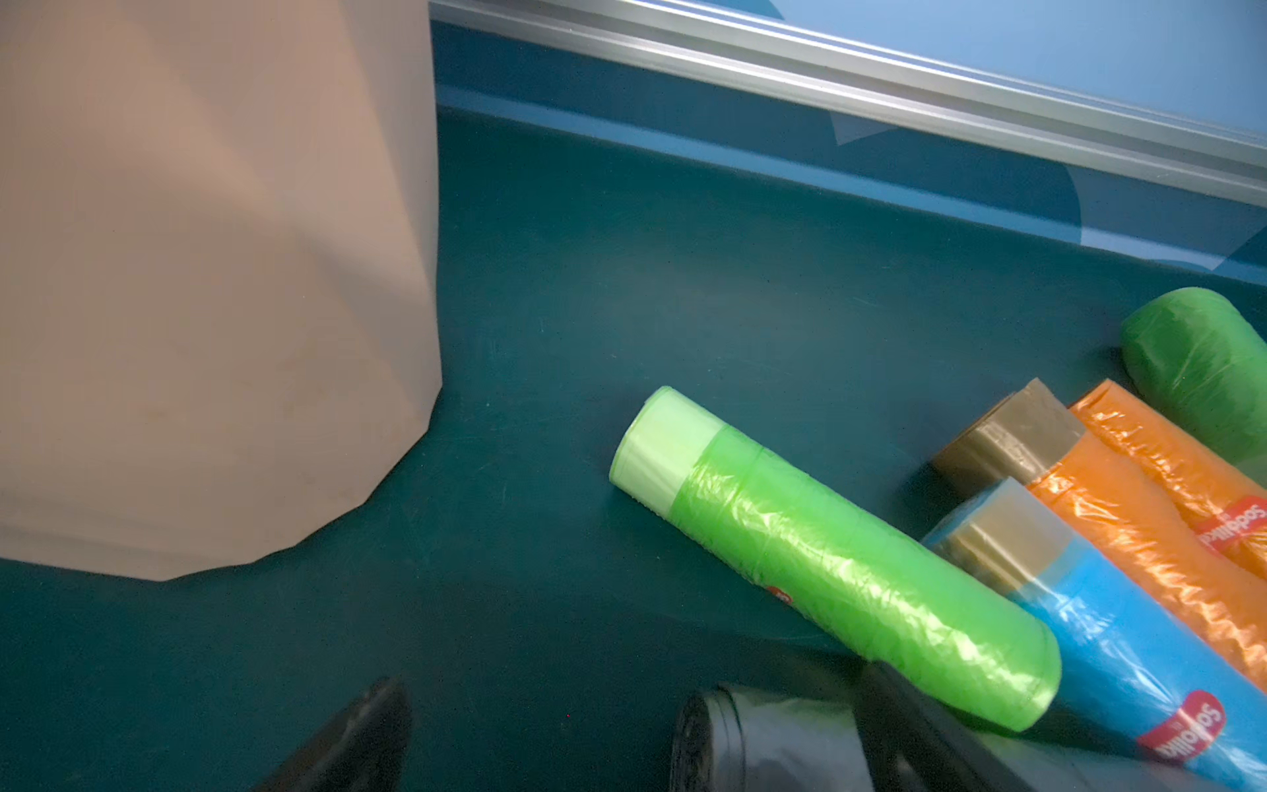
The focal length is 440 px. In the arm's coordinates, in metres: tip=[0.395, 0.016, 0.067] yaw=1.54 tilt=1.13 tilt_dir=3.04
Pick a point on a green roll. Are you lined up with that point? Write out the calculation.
Green roll: pixel (908, 612)
Spot straight below the gripper: (599, 708)
Gap right in the image ≈ 0.092 m
Gap up in the image ≈ 0.023 m
Image right, in the arm's axes = (cos(yaw), sin(yaw)) = (cos(1.54), sin(1.54)) = (0.031, 1.000)
Image up, in the arm's axes = (-sin(yaw), cos(yaw)) = (-1.000, 0.031)
Move = gap right * image right + gap up * image up = 0.092 * (0.031, 1.000) + 0.023 * (-1.000, 0.031) = (-0.020, 0.093) m
Target = tip + move = (0.395, 0.016) + (-0.020, 0.093) = (0.375, 0.109) m
Distance to move = sqrt((-0.020)^2 + 0.093^2) = 0.095 m
Lined up (within 0.02 m)? 0.095 >= 0.02, so no
